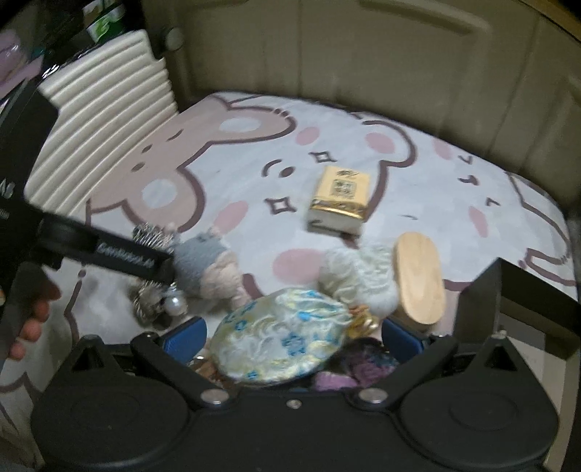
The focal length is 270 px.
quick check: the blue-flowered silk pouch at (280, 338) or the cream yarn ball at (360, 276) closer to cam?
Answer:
the blue-flowered silk pouch
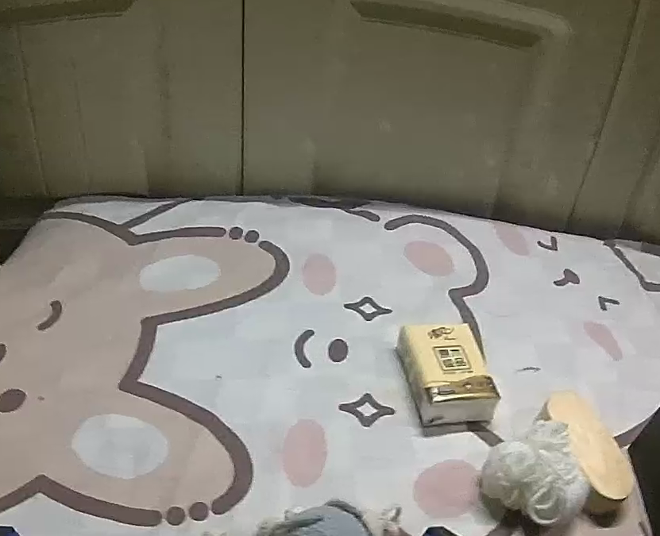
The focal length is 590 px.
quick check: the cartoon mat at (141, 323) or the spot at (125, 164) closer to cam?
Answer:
the cartoon mat at (141, 323)
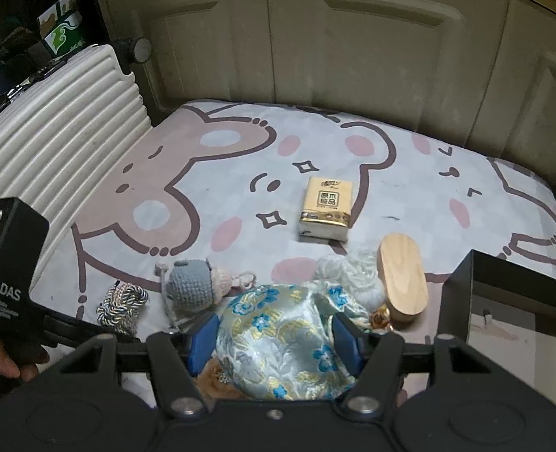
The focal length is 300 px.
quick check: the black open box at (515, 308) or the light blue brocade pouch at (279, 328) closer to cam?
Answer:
the light blue brocade pouch
